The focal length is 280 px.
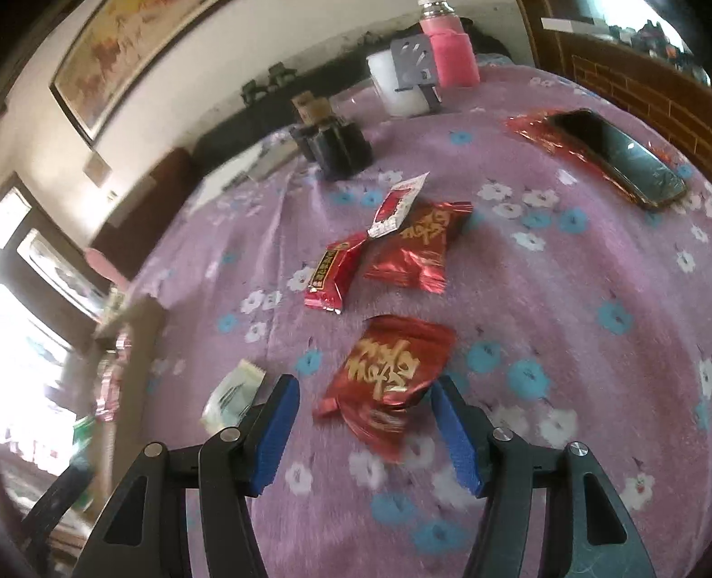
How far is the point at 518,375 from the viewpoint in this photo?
0.355ft

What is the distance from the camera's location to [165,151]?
1.48m

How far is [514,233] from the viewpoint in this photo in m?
0.15

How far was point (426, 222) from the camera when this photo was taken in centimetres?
16.7

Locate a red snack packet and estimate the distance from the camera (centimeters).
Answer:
[392, 376], 11.1 centimeters

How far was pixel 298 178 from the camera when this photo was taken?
13.30 inches

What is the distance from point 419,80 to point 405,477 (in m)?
0.39

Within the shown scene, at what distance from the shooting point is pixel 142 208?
1130 millimetres

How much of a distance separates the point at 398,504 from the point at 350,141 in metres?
0.29

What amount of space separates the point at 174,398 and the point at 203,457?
19.1cm

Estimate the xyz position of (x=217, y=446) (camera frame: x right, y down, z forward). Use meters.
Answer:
(-0.041, 0.045, 0.065)

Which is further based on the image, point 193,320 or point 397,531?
point 193,320

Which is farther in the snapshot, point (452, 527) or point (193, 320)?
point (193, 320)

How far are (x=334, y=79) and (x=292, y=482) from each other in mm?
1480

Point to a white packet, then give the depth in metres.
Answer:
[233,394], 0.155 metres

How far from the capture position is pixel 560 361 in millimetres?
102

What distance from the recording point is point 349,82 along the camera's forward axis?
3.537 feet

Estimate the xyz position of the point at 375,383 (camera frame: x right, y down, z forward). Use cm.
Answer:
(0.8, 3.9, 11.1)

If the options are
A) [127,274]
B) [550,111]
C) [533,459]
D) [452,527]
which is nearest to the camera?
[533,459]
